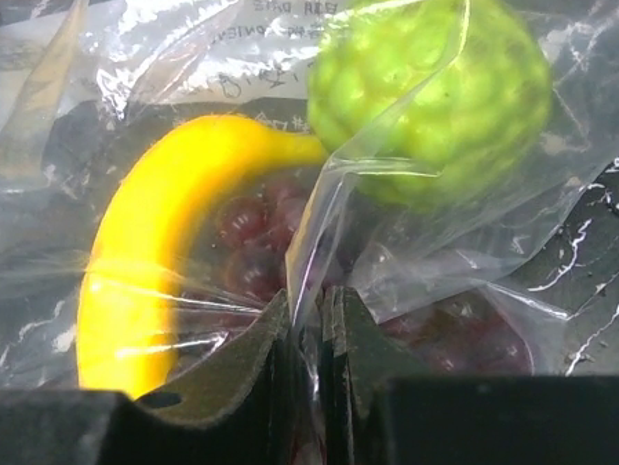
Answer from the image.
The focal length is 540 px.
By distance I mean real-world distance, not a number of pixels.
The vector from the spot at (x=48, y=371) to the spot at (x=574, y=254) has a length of 24 centimeters.
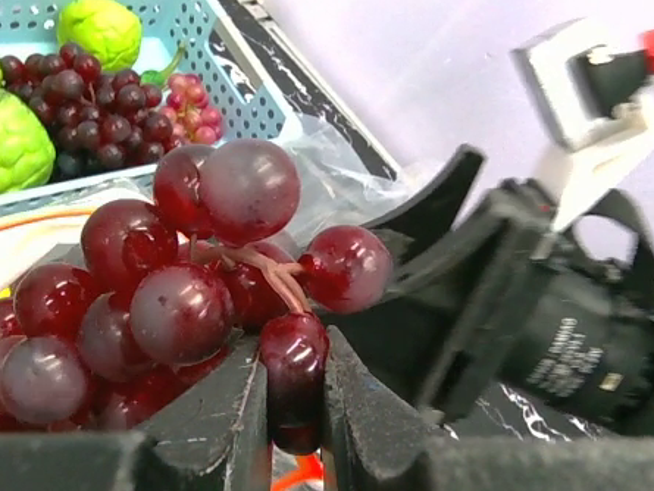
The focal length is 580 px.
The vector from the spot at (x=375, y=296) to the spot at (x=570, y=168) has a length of 11 centimeters.
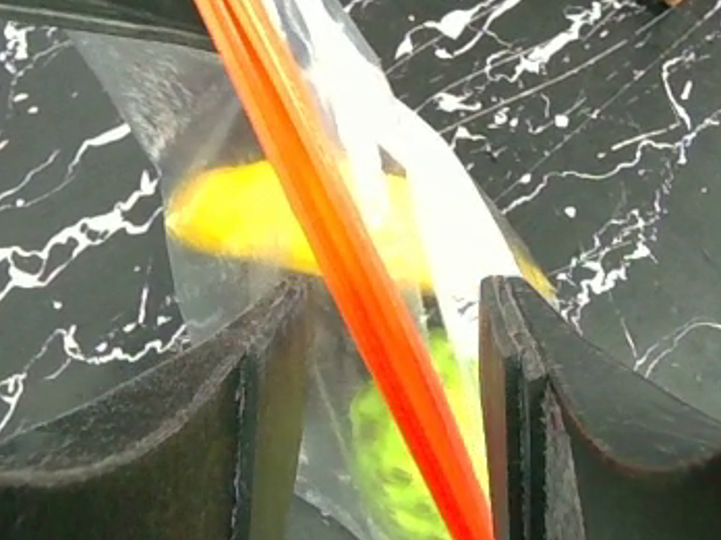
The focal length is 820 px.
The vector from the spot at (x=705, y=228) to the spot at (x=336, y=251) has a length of 26 centimeters.
